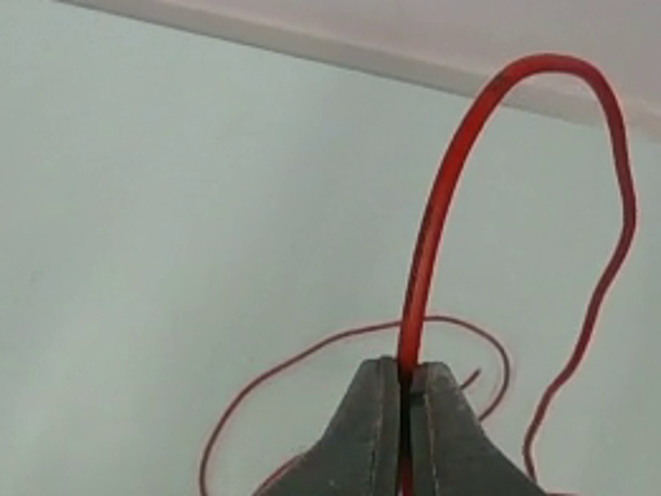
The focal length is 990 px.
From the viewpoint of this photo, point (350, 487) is 9.4cm away.
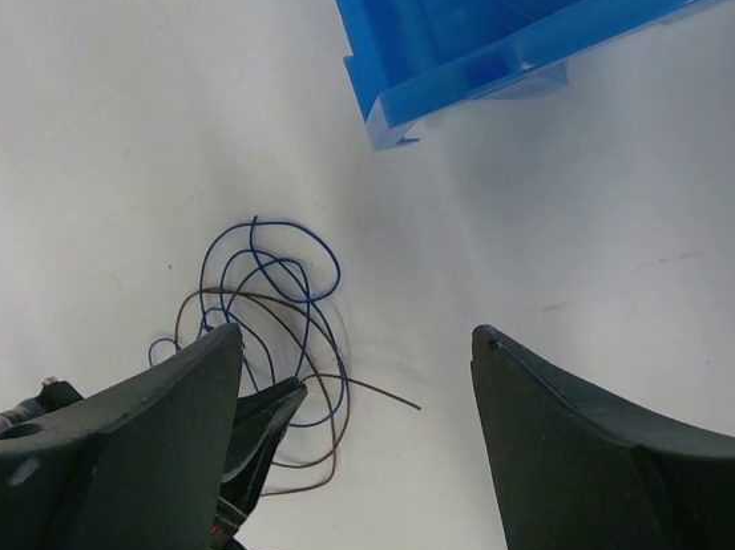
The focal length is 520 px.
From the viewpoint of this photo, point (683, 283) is 22.8cm away.
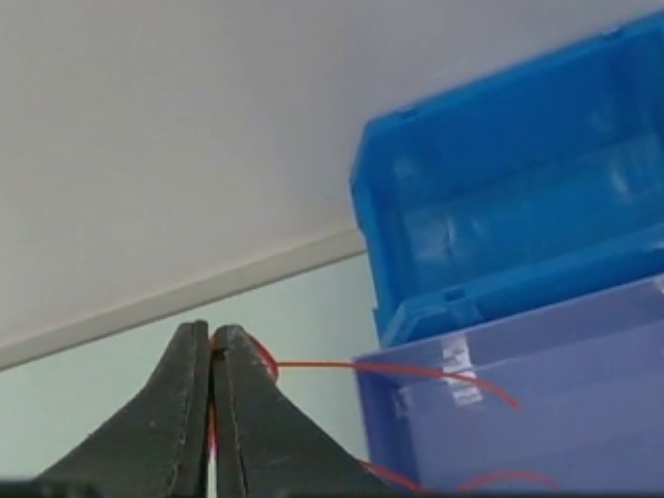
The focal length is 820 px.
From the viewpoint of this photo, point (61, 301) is 72.7cm away.
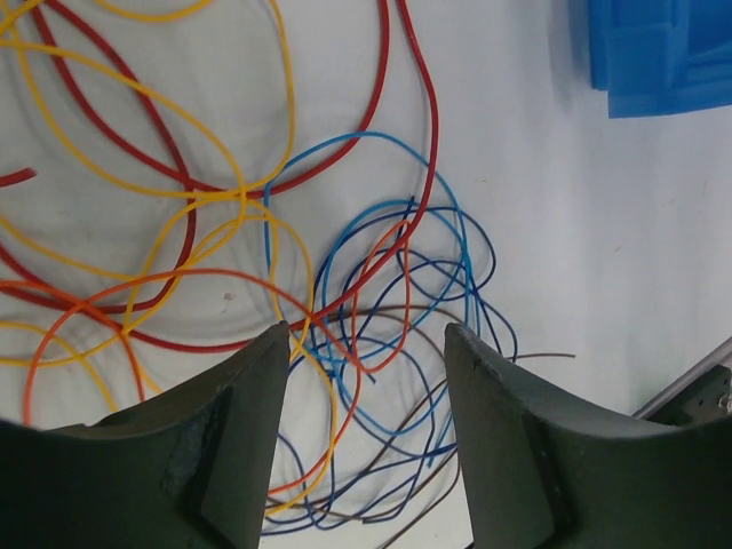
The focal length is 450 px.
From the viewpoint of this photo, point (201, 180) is 17.6cm away.
